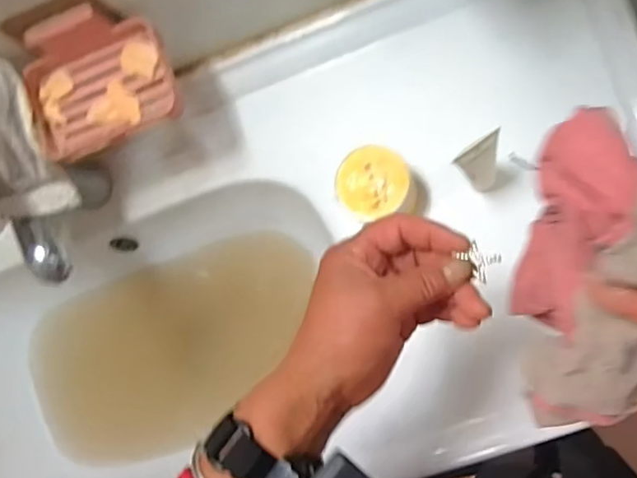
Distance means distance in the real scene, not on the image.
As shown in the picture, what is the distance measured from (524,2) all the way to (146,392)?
24.22 inches

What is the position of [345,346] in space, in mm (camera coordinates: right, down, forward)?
(17, 59, 314)

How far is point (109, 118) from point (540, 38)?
40.5cm

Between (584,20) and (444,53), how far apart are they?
13.7 centimetres

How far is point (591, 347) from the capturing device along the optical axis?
27.8cm

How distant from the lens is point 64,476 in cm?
71.0

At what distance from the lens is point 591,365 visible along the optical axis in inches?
10.98

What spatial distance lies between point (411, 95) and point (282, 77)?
13.2 centimetres

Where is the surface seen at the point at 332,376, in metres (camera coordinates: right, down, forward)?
(0.010, 0.075, 0.313)

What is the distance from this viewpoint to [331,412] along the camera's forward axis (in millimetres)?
323

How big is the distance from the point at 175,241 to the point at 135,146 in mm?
112

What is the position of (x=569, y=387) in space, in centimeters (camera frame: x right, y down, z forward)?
(13.6, 8.0, 29.0)

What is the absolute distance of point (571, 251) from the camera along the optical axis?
29.6 centimetres

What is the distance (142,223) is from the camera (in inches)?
26.95

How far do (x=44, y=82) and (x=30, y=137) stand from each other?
5.7 centimetres

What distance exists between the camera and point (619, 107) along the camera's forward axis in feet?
1.736

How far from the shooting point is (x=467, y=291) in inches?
12.95

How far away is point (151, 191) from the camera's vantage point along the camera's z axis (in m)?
0.677
